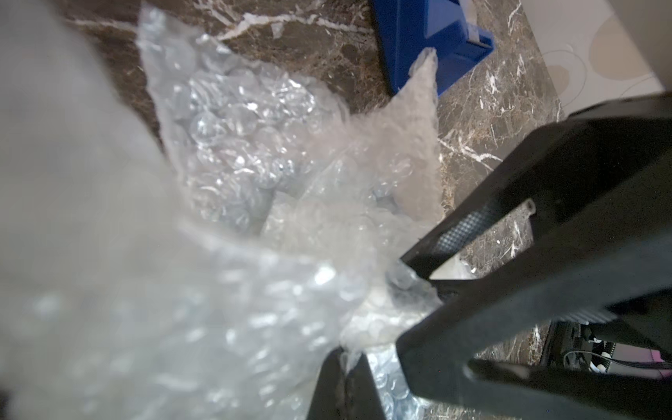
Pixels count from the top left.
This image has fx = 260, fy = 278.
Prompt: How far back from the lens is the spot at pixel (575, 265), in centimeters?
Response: 4.8

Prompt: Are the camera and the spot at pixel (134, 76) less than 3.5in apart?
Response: No

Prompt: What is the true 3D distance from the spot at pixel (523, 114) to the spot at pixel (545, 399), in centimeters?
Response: 40.0

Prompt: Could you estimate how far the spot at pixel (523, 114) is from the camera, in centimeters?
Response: 35.5

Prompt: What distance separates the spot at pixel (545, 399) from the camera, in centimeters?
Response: 5.9

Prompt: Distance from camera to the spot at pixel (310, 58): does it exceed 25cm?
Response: No

